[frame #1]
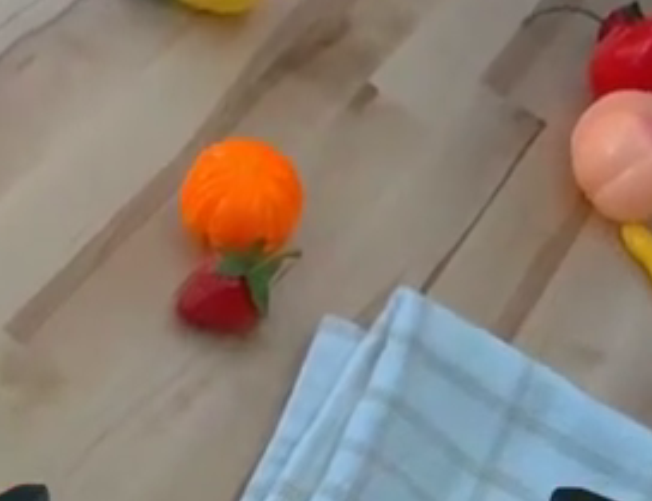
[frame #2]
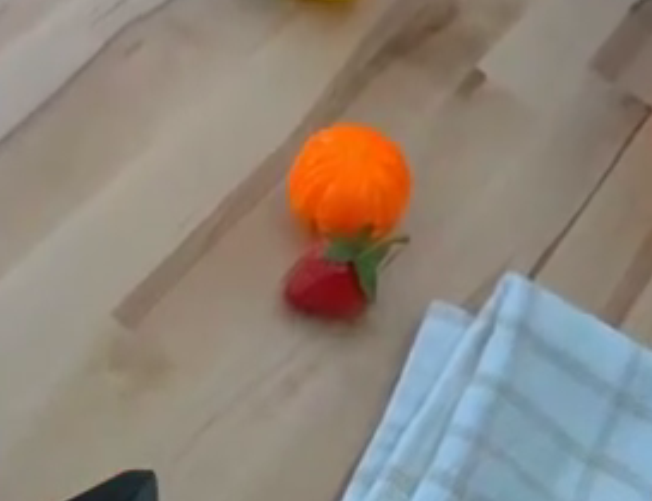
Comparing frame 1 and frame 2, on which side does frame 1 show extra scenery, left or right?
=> right
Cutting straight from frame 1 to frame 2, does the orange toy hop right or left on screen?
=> right
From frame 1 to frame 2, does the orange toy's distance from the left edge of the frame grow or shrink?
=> grow
